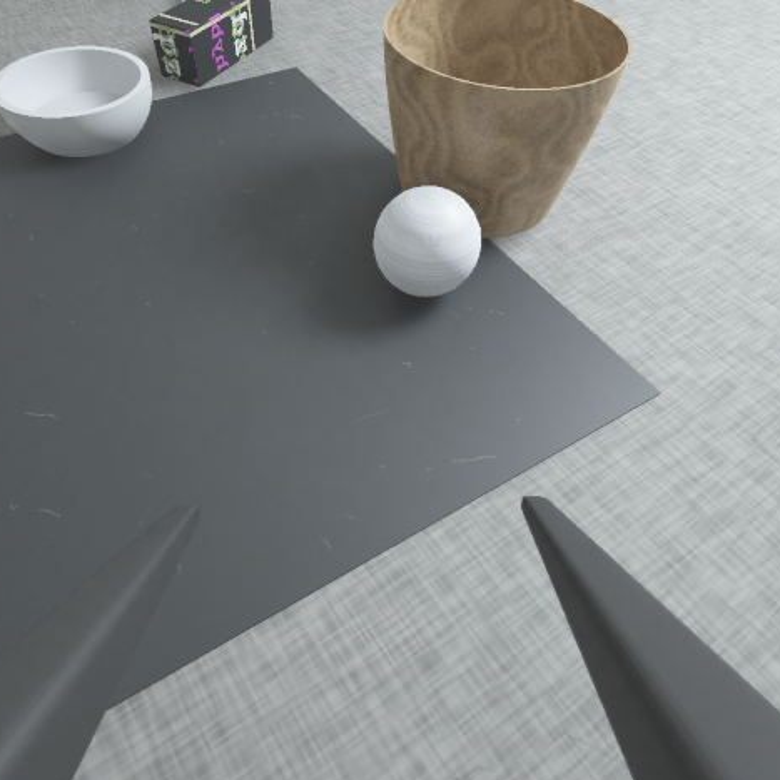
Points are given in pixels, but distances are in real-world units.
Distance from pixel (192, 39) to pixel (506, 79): 0.164 metres
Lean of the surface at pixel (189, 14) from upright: 90 deg
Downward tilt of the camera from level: 51 deg
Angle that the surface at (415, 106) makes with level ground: 83 deg
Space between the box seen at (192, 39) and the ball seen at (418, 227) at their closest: 0.172 metres
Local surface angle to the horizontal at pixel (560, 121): 83 deg
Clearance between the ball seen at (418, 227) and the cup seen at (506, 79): 0.011 metres
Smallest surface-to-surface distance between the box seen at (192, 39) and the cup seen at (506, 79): 0.126 metres
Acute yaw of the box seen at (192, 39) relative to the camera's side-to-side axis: 64 deg
